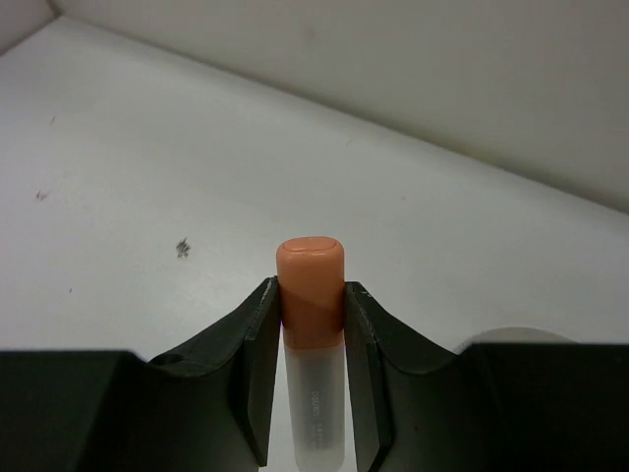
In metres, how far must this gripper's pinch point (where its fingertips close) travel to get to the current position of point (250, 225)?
0.28

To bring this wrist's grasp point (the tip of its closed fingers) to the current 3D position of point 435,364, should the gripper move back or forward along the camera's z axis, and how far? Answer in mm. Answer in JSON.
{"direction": "back", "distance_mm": 80}

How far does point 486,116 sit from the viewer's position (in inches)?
16.39

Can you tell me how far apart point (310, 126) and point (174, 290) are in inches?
10.30

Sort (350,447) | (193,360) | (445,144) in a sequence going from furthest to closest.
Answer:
(445,144)
(350,447)
(193,360)

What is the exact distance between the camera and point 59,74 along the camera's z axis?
57.9cm

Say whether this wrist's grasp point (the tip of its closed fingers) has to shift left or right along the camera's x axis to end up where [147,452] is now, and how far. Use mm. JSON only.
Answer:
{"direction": "left", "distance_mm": 17}

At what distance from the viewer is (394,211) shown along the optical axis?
42.1 centimetres

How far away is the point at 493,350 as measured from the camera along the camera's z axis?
34 mm

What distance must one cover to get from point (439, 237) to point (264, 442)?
0.34 metres

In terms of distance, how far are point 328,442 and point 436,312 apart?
22.6 centimetres

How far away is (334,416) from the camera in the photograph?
0.522 feet

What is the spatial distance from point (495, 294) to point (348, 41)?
31.0cm

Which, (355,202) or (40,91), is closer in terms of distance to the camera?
(355,202)

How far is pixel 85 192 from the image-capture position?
0.45 m

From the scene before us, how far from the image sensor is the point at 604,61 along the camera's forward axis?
0.32m

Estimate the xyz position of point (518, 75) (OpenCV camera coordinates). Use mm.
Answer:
(197, -151, 364)

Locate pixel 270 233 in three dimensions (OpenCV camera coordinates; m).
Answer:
(-0.043, -0.001, 0.413)

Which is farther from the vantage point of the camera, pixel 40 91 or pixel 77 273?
pixel 40 91

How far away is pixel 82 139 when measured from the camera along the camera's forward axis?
50.1 cm

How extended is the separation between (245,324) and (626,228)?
46.0 cm

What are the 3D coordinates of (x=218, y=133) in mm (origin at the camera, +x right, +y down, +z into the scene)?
(-119, -130, 497)

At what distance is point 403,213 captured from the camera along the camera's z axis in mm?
419

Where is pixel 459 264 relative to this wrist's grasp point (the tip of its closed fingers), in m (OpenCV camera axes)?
(0.148, 0.009, 0.236)

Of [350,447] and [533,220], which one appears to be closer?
[350,447]

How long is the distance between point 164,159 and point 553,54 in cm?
42.3

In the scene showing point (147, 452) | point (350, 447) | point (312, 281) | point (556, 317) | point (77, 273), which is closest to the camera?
point (147, 452)
